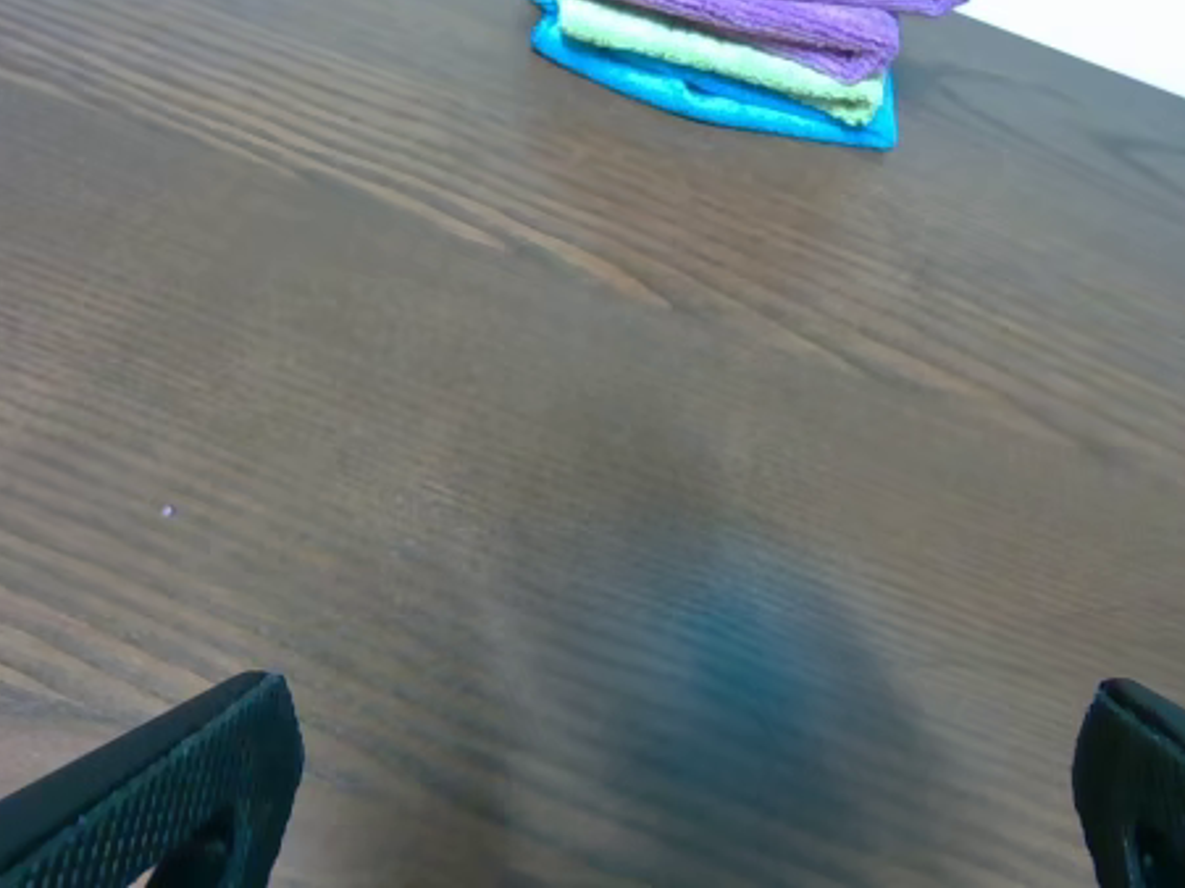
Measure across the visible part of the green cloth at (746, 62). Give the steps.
Actual span ≈ 14.8 cm
Edge pixels: (557, 3), (878, 104)
Apparent span = √((878 − 557)² + (104 − 3)²) = 337 px
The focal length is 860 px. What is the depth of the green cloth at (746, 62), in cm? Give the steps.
Depth = focal length × actual span ÷ apparent span = 860 × 14.8 ÷ 337 = 37.8 cm
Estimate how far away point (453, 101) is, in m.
0.351
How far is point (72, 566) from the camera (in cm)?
20.2
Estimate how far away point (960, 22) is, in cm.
53.0
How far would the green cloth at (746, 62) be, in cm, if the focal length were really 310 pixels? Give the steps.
Depth = focal length × actual span ÷ apparent span = 310 × 14.8 ÷ 337 = 13.6 cm
